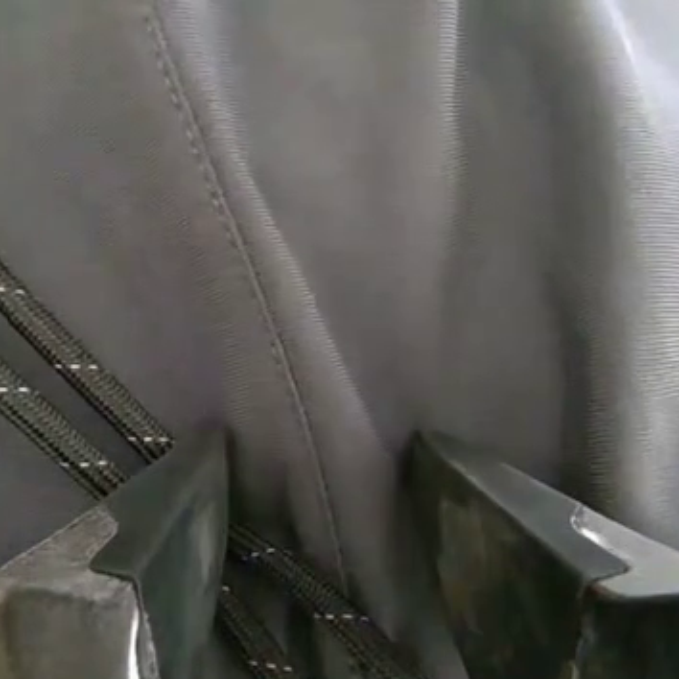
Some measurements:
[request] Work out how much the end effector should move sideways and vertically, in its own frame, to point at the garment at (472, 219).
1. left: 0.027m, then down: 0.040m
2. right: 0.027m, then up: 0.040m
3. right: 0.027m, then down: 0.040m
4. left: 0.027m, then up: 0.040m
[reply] 2
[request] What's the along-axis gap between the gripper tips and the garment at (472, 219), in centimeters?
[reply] 1.3cm.
